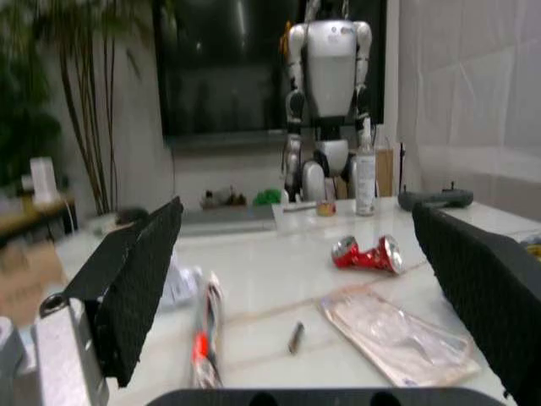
Input: Find the depth of pixel 314,98. (in cm) A rough figure will do.
Output: approximately 112 centimetres
Input: Pixel 57,272 vs pixel 510,225: is the first one nearer the camera? Yes or no?
Output: yes
Input: Who's farther from the camera here, pixel 513,62 or pixel 262,21?
Output: pixel 262,21
Input: How far away does pixel 387,147 sit from the point where this was shot? (in cm) A rough figure will do.
Output: approximately 238 centimetres
Input: Give me the depth of pixel 357,303. (in cm) A rough figure will do.
Output: approximately 43 centimetres
Input: Using depth, how far is pixel 387,147 from pixel 513,62? (in cm) A rough figure will do.
Output: approximately 106 centimetres
